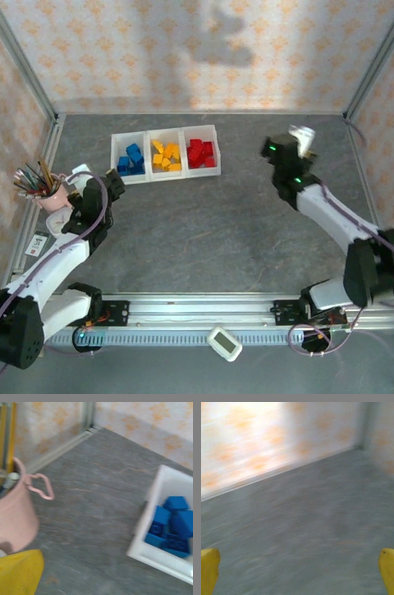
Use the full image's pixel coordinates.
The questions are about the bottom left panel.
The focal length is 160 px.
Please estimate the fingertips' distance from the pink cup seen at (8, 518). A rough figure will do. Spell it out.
Fifteen centimetres
